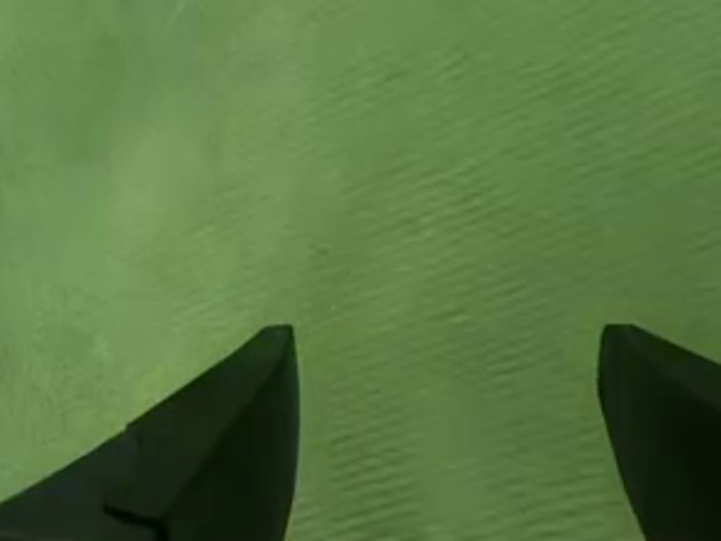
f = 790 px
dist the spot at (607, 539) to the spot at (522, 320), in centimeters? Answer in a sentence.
In the real scene, the spot at (607, 539) and the spot at (522, 320) are separated by 3.7 cm, point to point.

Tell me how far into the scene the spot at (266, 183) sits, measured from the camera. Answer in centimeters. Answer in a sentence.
The camera is separated from the spot at (266, 183) by 14.2 cm.

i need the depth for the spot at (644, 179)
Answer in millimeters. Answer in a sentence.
From the viewpoint of this photo, the spot at (644, 179) is 123 mm away.

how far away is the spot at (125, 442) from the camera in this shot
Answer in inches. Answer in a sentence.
The z-distance from the camera to the spot at (125, 442) is 2.9 in.

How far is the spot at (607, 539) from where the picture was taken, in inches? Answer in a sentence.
In this image, the depth of the spot at (607, 539) is roughly 4.9 in.

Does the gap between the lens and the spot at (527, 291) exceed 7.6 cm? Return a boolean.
true

